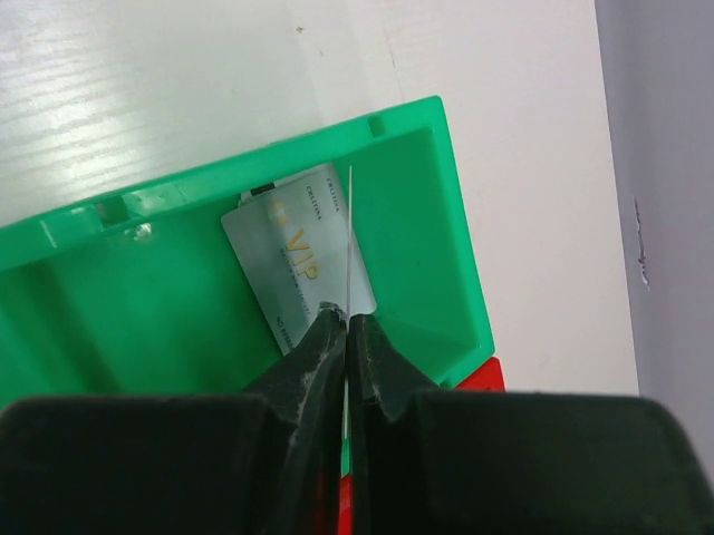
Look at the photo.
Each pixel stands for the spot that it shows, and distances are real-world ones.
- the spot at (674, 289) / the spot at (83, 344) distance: 52.9 centimeters.
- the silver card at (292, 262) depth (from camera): 22.0 centimeters.
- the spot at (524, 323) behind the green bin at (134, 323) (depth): 16.7 centimeters.
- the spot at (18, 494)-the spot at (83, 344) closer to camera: The spot at (18, 494).
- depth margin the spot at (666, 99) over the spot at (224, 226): 19.2 centimeters.
